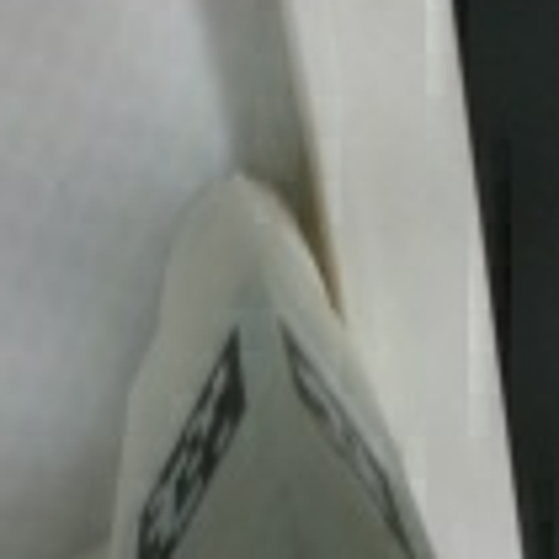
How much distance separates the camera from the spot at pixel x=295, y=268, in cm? About 14.3 centimeters
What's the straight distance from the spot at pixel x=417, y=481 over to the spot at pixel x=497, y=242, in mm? About 42 millimeters
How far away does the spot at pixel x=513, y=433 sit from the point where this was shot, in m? About 0.195 meters
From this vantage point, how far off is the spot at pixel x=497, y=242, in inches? About 7.4 inches
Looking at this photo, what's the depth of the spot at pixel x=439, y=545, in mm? About 167 millimeters
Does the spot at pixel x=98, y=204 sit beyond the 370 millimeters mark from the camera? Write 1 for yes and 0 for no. 0
